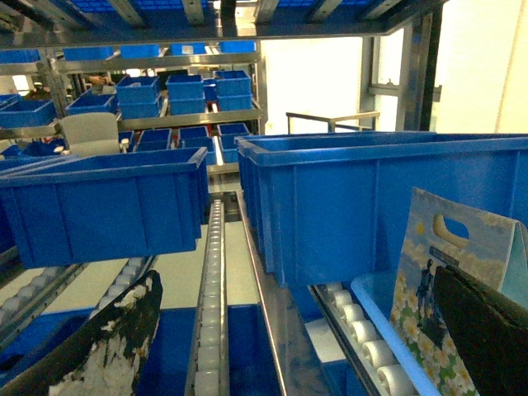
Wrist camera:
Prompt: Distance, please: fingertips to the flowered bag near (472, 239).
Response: Distance from the fingertips to the flowered bag near (472, 239): 19.5 cm.

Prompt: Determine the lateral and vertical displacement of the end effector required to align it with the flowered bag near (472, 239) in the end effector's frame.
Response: Move the gripper 13.7 cm right and 7.4 cm down.

